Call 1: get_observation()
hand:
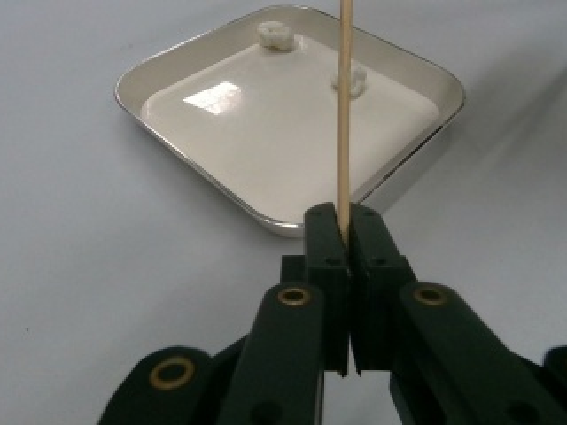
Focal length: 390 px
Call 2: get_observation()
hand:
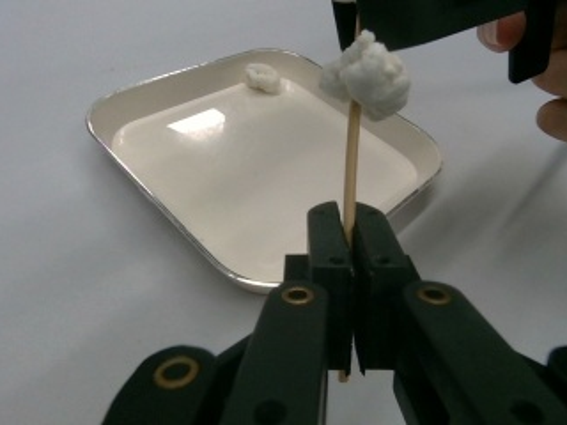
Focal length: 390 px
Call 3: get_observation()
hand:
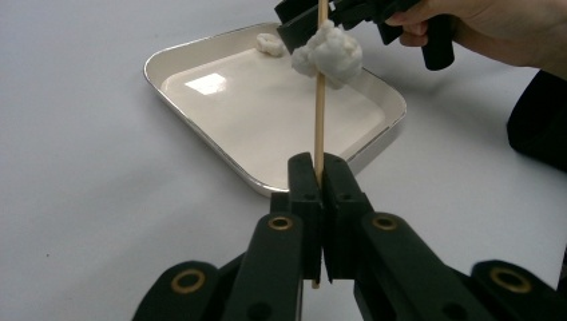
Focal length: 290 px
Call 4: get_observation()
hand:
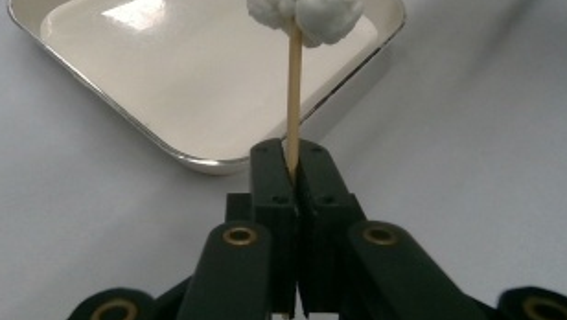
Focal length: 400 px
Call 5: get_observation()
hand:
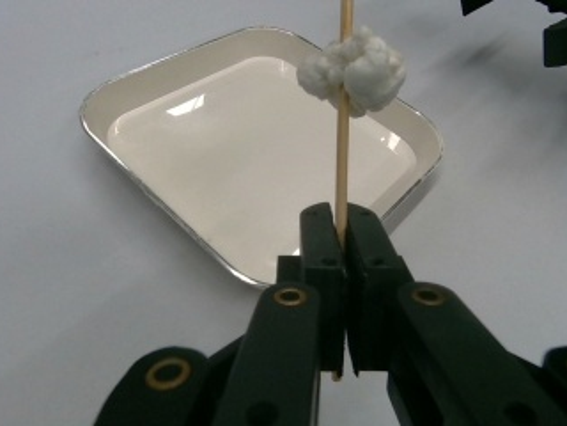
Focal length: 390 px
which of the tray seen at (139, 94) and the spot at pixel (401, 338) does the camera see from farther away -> The tray seen at (139, 94)
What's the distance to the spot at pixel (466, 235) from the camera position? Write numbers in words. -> Twenty centimetres
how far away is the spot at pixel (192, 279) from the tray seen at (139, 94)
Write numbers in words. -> Eleven centimetres
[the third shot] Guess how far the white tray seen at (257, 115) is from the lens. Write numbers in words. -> Twenty-one centimetres
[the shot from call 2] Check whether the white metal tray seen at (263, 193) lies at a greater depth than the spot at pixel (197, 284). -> Yes
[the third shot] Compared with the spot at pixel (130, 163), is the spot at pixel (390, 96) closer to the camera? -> No
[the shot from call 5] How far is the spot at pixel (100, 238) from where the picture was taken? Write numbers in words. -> Seventeen centimetres
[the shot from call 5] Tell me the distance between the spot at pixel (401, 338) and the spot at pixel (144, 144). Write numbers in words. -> Seventeen centimetres
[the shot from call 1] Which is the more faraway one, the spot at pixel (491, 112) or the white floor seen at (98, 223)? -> The spot at pixel (491, 112)
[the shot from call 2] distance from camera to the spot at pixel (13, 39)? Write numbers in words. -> Twenty-seven centimetres
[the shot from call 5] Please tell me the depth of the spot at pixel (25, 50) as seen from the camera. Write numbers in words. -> Twenty-three centimetres
